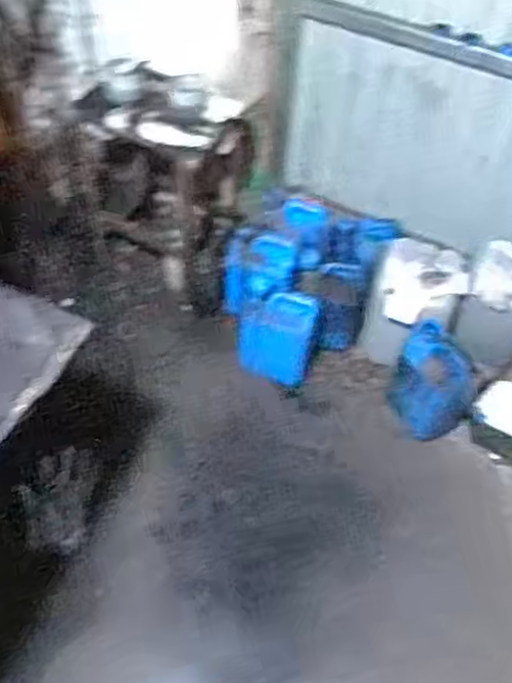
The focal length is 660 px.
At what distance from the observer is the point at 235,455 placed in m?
1.650

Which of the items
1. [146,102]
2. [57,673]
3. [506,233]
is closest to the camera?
[57,673]

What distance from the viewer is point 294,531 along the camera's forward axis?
1.550 meters

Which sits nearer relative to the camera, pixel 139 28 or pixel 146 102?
pixel 146 102

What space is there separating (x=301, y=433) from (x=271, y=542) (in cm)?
30.9

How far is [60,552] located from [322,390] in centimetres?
74.8

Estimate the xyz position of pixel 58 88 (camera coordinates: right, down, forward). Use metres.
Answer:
(-0.585, -0.757, 1.947)

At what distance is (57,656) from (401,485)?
0.892 metres

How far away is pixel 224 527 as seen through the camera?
1.537 metres

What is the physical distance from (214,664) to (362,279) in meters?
1.006

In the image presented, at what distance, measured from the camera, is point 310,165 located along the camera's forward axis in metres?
1.910

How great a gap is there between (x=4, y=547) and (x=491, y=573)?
110.8 centimetres

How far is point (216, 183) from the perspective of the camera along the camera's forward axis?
1.870 meters

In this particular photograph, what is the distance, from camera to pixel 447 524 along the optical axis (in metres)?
1.647

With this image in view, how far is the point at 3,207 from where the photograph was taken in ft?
5.934

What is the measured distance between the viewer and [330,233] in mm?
1803

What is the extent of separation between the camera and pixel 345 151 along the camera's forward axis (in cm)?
184.7

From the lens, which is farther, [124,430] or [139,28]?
[139,28]

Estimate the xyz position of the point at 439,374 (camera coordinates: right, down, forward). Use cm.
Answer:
(43.2, 7.5, 154.3)

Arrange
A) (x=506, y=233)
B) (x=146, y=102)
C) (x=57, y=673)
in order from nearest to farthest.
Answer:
(x=57, y=673)
(x=146, y=102)
(x=506, y=233)

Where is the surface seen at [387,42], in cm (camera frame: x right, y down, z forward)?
(33.0, -74.7, 161.5)

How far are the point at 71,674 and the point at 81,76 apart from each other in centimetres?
156.2

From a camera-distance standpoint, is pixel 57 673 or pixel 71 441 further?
pixel 71 441
